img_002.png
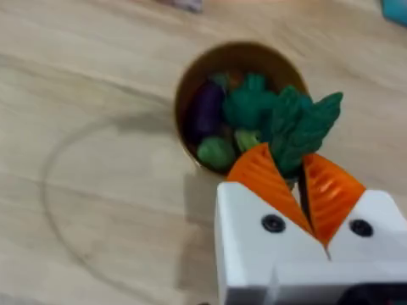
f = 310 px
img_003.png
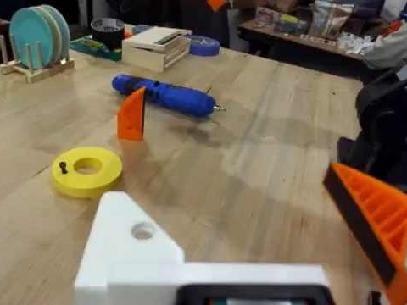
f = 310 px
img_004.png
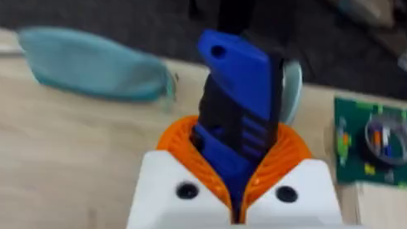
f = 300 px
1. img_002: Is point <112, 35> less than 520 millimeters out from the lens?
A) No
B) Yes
B) Yes
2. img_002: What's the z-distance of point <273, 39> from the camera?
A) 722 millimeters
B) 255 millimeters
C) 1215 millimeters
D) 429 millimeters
D) 429 millimeters
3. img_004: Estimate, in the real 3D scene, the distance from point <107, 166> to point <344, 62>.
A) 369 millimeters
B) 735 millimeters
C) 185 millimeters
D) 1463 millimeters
D) 1463 millimeters
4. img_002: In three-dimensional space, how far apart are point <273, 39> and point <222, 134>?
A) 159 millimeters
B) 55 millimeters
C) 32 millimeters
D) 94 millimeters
A) 159 millimeters
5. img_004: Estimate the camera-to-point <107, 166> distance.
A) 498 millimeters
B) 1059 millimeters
A) 498 millimeters
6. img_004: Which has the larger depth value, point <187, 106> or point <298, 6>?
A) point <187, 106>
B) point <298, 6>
B) point <298, 6>
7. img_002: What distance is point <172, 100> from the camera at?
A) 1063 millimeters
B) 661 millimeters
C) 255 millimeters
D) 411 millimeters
D) 411 millimeters
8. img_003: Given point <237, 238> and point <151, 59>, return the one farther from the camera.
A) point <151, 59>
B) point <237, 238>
A) point <151, 59>
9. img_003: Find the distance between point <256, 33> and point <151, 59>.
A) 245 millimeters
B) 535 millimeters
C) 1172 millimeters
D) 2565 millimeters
C) 1172 millimeters
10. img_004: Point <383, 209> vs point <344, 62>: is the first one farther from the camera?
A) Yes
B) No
B) No
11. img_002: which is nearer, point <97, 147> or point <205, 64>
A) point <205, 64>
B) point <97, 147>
A) point <205, 64>
